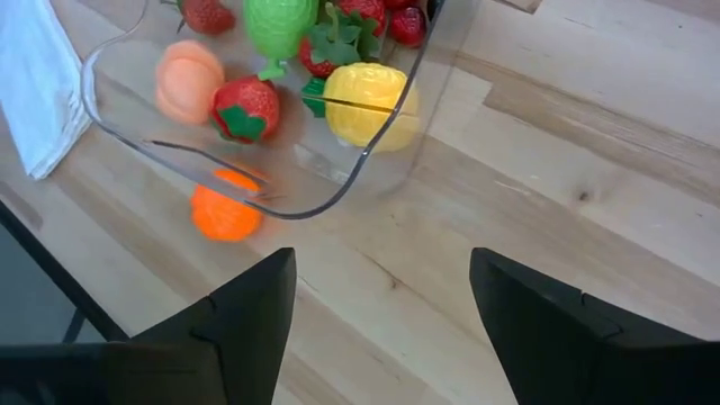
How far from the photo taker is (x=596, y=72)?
0.197m

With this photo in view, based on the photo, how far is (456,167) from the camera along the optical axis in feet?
0.732

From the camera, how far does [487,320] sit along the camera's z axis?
0.315 ft

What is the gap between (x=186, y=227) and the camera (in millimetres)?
301

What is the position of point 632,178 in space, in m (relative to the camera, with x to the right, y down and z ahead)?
(0.144, -0.013, 0.190)

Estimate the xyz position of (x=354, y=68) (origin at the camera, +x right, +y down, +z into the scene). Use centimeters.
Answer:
(-0.2, -7.4, 20.1)

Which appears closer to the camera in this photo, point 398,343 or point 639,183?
point 639,183

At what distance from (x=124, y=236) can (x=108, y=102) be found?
12.7 cm

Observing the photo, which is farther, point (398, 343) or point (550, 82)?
point (398, 343)

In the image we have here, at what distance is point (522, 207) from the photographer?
0.686 feet

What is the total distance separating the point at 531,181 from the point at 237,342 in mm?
191

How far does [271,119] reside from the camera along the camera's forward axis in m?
0.245

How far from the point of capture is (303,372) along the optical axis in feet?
0.844

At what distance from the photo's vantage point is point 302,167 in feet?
0.859

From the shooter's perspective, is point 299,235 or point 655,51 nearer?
point 655,51

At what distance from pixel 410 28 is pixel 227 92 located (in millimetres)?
121

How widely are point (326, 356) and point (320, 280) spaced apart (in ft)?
0.169

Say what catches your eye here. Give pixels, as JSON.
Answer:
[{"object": "tupperware", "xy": [383, 124]}]
